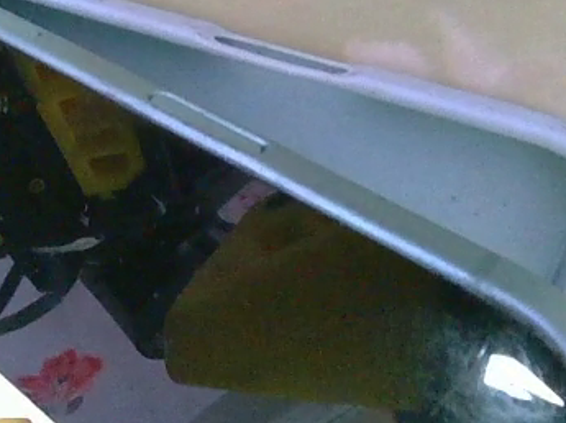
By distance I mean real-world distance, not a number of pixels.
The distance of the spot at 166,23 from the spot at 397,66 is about 4.0 cm.
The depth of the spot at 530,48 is 9.5 cm.
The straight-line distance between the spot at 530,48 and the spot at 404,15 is 1.9 cm.
